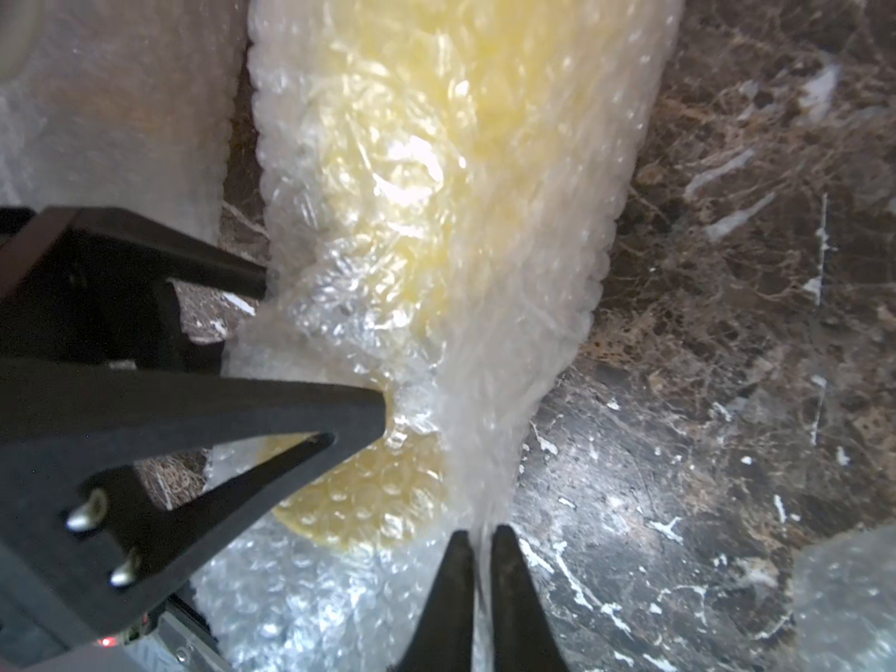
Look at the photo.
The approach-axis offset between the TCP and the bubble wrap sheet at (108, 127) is 9 centimetres.
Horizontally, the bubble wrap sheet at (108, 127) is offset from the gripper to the left.
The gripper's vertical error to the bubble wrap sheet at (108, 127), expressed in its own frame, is 9 centimetres up.
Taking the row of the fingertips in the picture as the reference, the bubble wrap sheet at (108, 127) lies above it.
